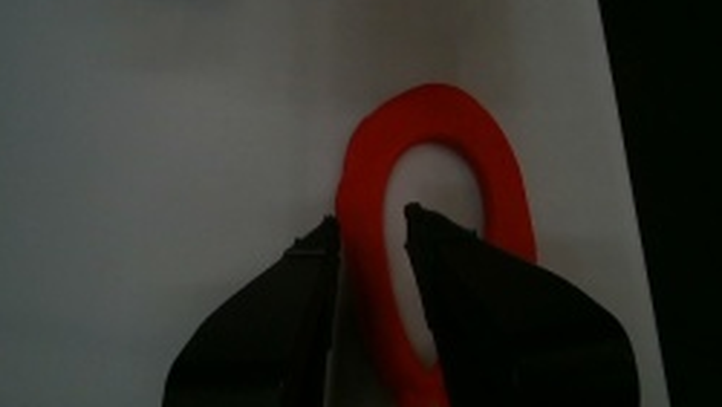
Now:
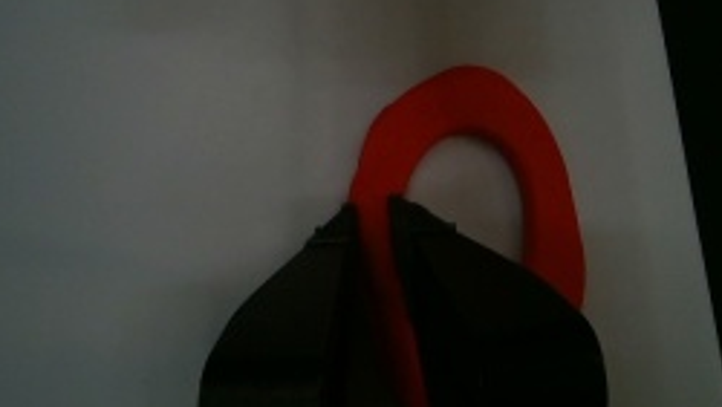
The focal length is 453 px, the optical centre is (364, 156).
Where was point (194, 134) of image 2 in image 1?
[230, 159]
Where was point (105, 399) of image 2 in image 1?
[151, 367]
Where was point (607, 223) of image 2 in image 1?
[565, 243]
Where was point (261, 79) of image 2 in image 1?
[283, 118]
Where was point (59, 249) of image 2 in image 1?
[119, 245]
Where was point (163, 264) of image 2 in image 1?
[201, 260]
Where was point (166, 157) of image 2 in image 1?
[206, 176]
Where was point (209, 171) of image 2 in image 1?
[240, 189]
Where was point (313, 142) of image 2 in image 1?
[324, 169]
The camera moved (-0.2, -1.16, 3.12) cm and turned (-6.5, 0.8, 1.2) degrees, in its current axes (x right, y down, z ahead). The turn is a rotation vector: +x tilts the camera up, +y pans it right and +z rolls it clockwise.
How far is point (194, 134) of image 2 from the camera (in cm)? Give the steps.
Match in image 1: (230, 159)
Lens distortion: small
Without the rotation = (230, 159) rotated by (6.5, -0.8, -1.2) degrees = (222, 110)
Parallax in x = 222 − 194 = 28 px
Pixels from centre = 222 − 364 = -142 px
Depth = (focal length × move right − pixels from centre × move ahead) ÷ parallax = (453 × (-0.2) − (-142) × 3.12) ÷ 28 = (-90.6 − (-443.04)) ÷ 28 = 352.44 ÷ 28 = 12.6 cm
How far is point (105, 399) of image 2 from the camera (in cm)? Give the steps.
Match in image 1: (151, 367)
Lens distortion: small, but non-square pixels can throw off triangulation
Depth by eye ≈ 11.5 cm
